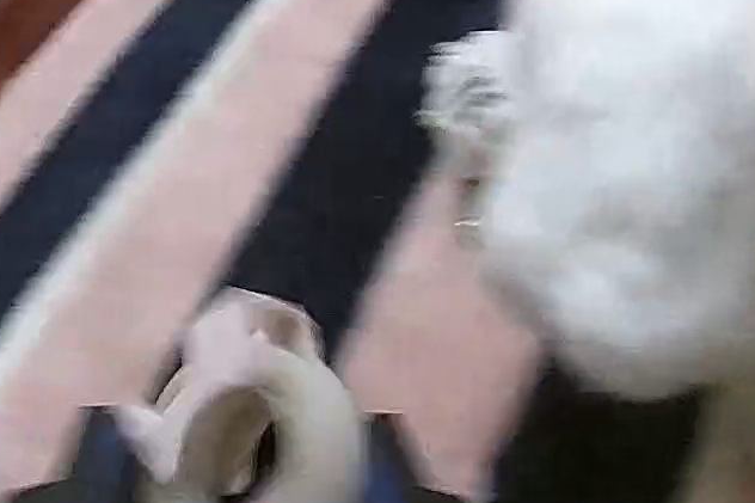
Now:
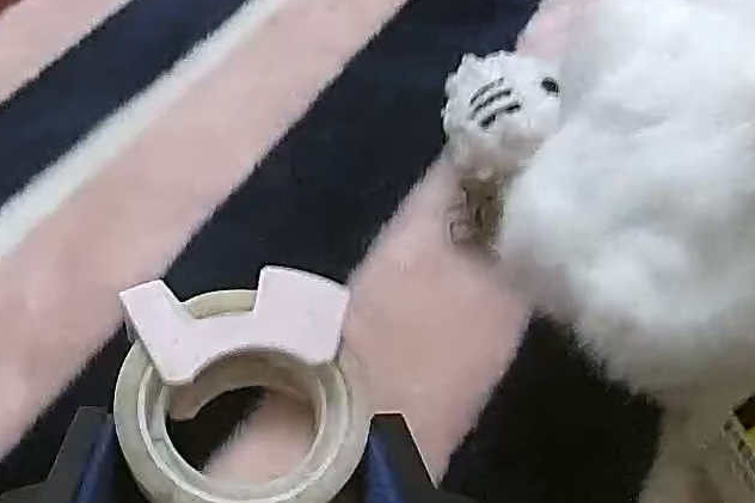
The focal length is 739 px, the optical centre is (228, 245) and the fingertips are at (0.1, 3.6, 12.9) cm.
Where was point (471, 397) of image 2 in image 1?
[499, 404]
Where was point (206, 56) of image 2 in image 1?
[199, 94]
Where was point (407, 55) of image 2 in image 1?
[401, 46]
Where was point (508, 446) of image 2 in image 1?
[551, 449]
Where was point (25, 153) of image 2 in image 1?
[40, 233]
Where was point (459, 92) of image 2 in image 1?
[436, 86]
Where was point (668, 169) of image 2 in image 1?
[619, 169]
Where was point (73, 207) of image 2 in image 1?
[90, 281]
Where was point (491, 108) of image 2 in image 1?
[469, 101]
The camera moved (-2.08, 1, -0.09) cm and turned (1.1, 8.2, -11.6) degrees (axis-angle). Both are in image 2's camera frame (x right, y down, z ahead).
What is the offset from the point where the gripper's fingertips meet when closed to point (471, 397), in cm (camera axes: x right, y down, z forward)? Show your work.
In image 1: (499, 404)
Lens distortion: large, but it has little effect on this depth
With the camera's turn undone = (499, 404) rotated by (-1.1, -8.2, 11.6) degrees = (349, 452)
Shift in x = 349 - 471 = -122 px
Pixels from centre = 349 - 228 = 121 px
Depth = (focal length * move right - pixels from centre * move ahead) / shift = (739 * (-2.08) - 121 * (-0.09)) / (-122) = (-1537.12 - (-10.89)) / (-122) = -1526.23 / (-122) = 12.5 cm
Right of the camera ≈ 4.3 cm
Down from the camera ≈ 2.7 cm
From the fingertips = (right, down, depth) - fingertips = (4.3, 2.7, 12.5) - (0.1, 3.6, 12.9) = (4.2, -0.9, -0.4) cm
Would the fingertips close on that exact spot? maybe
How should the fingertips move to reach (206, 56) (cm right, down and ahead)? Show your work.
In image 1: (199, 94)
Lens distortion: small
With the camera's turn undone = (199, 94) rotated by (-1.1, -8.2, 11.6) degrees = (123, 93)
Shift in x = 123 - 206 = -83 px
Pixels from centre = 123 - 228 = -105 px
Depth = (focal length * move right - pixels from centre * move ahead) / shift = (739 * (-2.08) - (-105) * (-0.09)) / (-83) = (-1537.12 - 9.45) / (-83) = -1546.57 / (-83) = 18.6 cm
Right of the camera = (x - centre x) * depth / focal length = (206 - 228) * 18.6 / 739 = -0.6 cm
Down from the camera = (y - centre y) * depth / focal length = (56 - 245) * 18.6 / 739 = -4.8 cm
From the fingertips = (right, down, depth) - fingertips = (-0.6, -4.8, 18.6) - (0.1, 3.6, 12.9) = (-0.7, -8.4, 5.7) cm
Would the fingertips close on that exact spot? no
